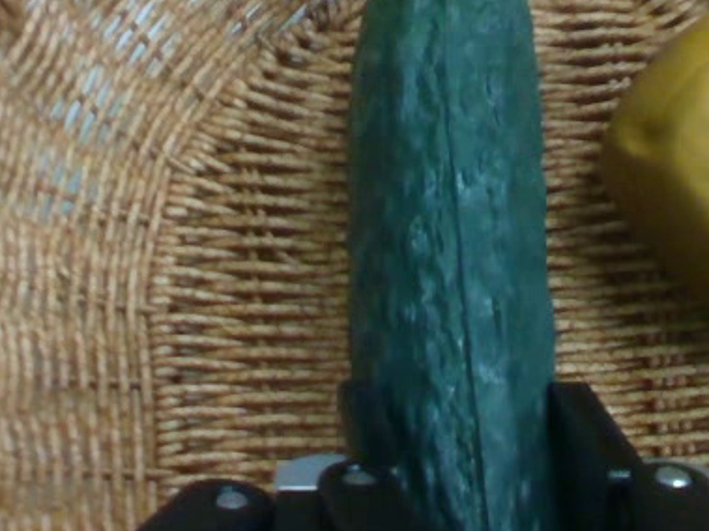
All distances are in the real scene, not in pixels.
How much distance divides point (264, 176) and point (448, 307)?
0.125m

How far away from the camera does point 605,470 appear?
146 mm

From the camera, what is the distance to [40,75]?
0.252 metres

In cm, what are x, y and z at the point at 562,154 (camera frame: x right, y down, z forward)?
(5.1, -2.7, 28.2)

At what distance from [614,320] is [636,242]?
0.78 inches

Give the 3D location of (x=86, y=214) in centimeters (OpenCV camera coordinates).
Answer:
(-6.4, -1.2, 26.8)

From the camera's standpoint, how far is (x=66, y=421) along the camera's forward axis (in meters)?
0.256

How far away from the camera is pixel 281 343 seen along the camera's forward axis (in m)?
0.278

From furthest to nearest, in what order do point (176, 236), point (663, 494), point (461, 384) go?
point (176, 236), point (461, 384), point (663, 494)

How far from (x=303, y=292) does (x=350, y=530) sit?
0.518 feet

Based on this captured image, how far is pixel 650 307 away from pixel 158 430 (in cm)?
12.0

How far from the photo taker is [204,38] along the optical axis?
0.925 ft

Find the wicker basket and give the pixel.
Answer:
[53, 335]

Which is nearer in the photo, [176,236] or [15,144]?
[15,144]

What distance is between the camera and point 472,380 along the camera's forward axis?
16.5 centimetres

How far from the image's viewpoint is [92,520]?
0.254 meters

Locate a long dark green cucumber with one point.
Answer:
(451, 262)

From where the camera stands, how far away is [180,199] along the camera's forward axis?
0.925ft

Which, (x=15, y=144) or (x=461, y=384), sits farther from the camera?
(x=15, y=144)
